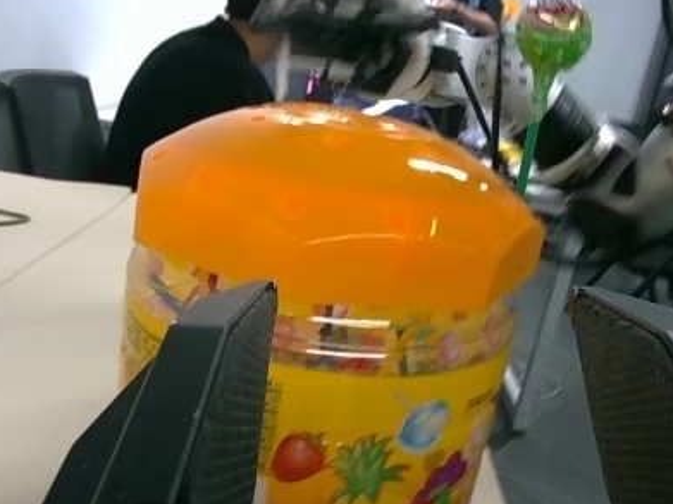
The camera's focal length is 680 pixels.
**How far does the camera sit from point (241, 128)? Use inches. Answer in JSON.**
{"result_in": 8.1}

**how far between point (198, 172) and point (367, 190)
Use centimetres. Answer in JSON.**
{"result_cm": 4.6}

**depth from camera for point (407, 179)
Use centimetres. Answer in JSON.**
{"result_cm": 18.4}

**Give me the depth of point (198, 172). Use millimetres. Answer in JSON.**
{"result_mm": 187}

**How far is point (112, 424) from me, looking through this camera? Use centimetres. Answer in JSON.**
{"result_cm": 6.8}

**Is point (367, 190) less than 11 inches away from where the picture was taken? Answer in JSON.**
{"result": true}

